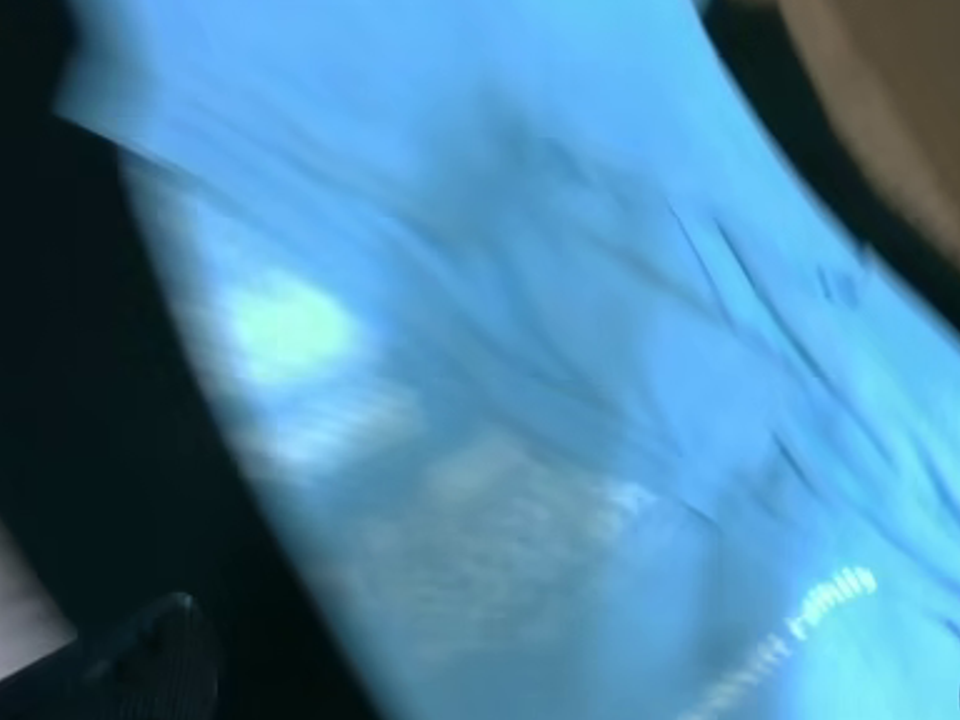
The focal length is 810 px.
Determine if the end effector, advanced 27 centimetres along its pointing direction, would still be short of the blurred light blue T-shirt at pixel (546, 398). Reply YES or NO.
NO
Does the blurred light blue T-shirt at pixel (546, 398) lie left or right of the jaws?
left
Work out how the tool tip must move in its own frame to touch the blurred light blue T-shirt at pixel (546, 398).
left 1.3 centimetres, then down 3.4 centimetres, then forward 12.3 centimetres
